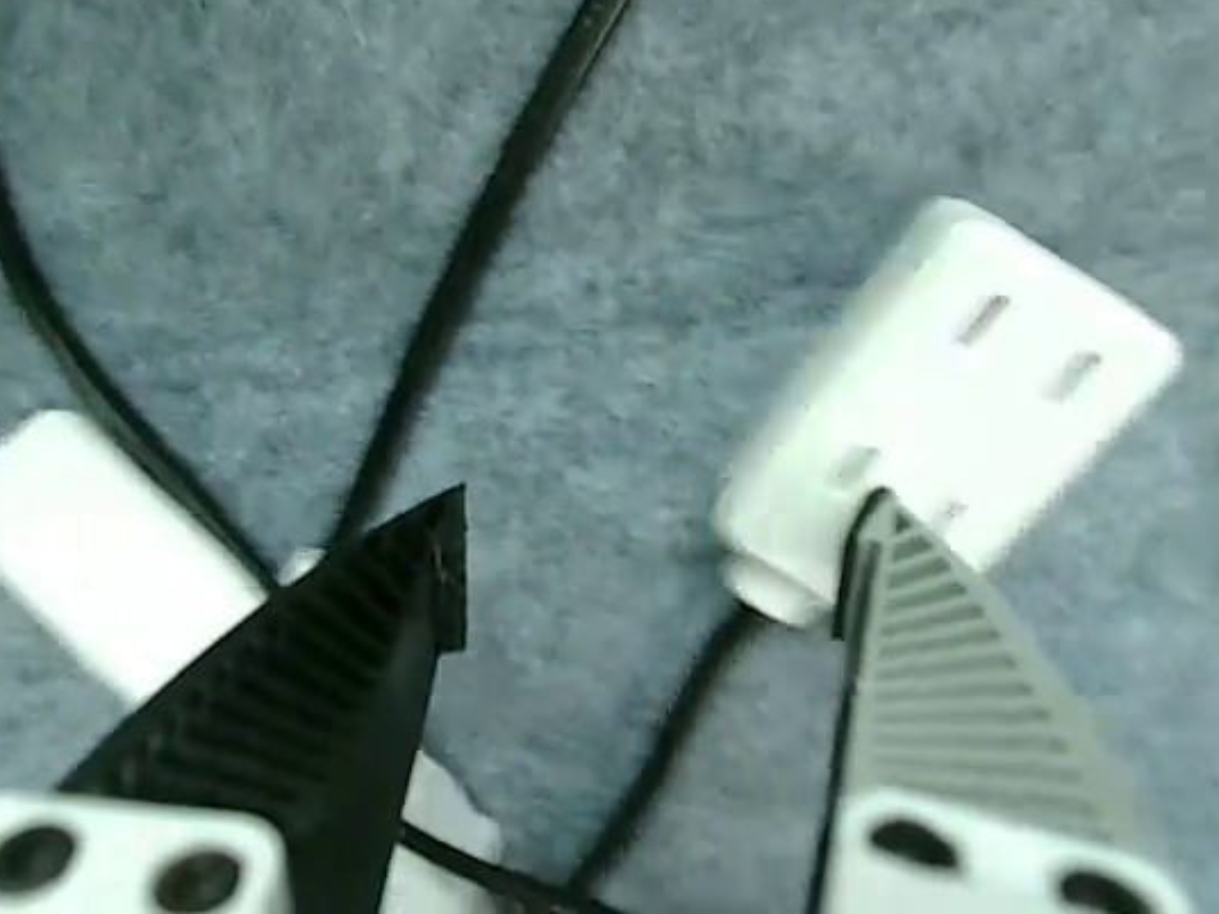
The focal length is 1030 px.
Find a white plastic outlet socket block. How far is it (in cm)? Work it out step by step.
Position in the image: (958, 394)
Edges: (781, 622), (1069, 264)
Size in the image = √((1069 − 781)² + (622 − 264)²) = 459 px
Actual size ≈ 5.6 cm
Depth = focal length × actual size / size in the image = 1030 × 5.6 / 459 = 12.6 cm
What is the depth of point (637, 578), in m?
0.142
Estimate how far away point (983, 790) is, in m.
0.080
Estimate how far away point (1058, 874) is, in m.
0.071
